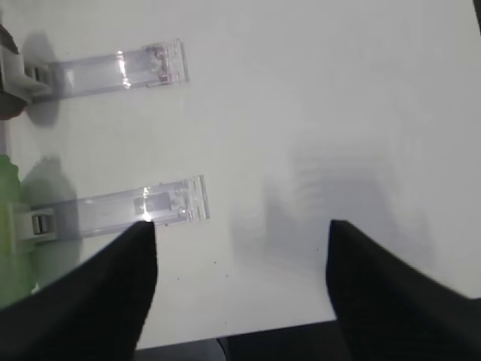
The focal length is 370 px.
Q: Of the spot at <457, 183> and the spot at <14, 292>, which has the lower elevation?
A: Of the spot at <457, 183> and the spot at <14, 292>, the spot at <457, 183> is lower.
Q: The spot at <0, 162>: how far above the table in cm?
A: Relative to the table, the height of the spot at <0, 162> is 5.0 cm.
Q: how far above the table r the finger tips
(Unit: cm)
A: To bring its tips level with the table, the hand must descend 19.9 cm.
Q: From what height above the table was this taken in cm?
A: The camera is 32.3 cm above the table.
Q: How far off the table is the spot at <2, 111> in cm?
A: The spot at <2, 111> is 4.5 cm above the table.
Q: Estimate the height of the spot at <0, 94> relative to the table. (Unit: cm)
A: Measured up from the table, the spot at <0, 94> is at 4.6 cm.
